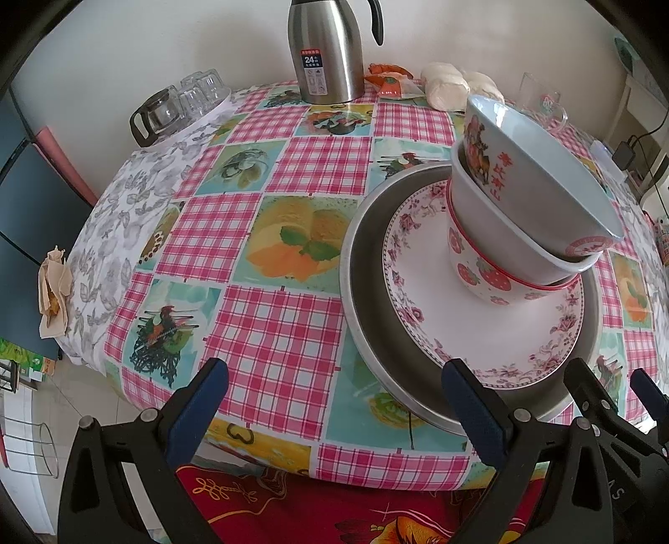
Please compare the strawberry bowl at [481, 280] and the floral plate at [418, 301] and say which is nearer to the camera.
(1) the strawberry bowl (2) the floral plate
1

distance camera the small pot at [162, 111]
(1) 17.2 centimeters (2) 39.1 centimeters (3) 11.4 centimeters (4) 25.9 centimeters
2

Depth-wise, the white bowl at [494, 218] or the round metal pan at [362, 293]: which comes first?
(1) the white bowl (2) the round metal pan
1

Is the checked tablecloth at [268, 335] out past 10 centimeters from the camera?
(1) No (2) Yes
2

